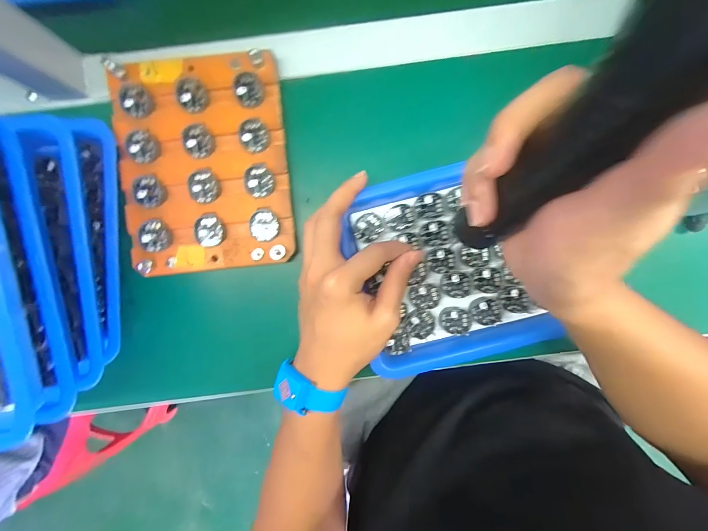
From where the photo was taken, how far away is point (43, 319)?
21.4cm

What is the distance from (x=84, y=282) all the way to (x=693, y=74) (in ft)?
1.143

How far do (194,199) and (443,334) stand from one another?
25.8cm

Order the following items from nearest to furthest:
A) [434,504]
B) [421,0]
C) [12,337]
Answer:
[12,337]
[434,504]
[421,0]

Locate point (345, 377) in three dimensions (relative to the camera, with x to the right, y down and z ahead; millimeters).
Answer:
(-7, 91, 249)

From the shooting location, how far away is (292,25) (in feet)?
1.308

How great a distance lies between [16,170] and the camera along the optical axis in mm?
211

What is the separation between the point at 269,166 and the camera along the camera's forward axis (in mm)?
275

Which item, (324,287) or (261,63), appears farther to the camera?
(261,63)

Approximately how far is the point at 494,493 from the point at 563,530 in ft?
0.146

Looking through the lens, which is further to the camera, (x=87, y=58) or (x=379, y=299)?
(x=87, y=58)

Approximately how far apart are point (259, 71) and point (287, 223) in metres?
0.135

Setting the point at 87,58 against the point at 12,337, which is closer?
the point at 12,337

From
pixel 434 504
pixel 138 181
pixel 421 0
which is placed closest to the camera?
pixel 434 504

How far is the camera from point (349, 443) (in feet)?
1.263

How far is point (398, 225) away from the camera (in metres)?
0.286

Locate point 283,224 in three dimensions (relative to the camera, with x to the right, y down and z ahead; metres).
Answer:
(-0.064, -0.037, 0.280)

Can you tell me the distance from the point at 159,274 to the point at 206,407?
56.14 inches

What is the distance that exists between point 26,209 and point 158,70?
155mm

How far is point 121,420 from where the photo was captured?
1012 millimetres

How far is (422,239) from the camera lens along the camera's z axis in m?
0.284

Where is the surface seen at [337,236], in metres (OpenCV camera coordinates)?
(-0.013, -0.024, 0.250)

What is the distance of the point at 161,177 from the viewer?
273 mm
